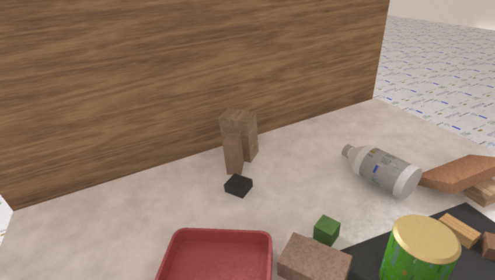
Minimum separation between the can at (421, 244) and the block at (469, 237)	0.093m
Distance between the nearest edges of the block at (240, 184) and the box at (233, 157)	0.019m
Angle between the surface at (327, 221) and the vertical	90 deg
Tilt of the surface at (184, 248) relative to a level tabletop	0 deg
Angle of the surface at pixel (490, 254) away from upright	0 deg
